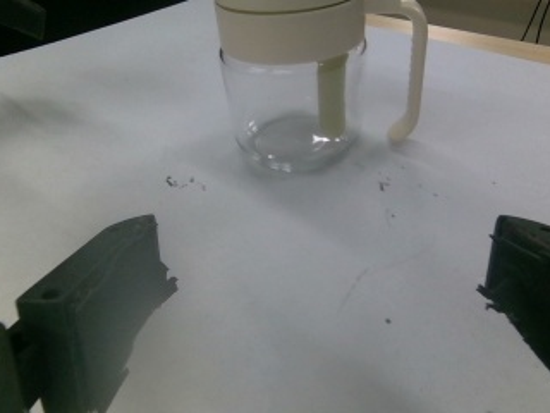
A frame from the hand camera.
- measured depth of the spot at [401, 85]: 30.8 cm
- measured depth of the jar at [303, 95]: 20.0 cm
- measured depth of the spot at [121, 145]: 27.7 cm
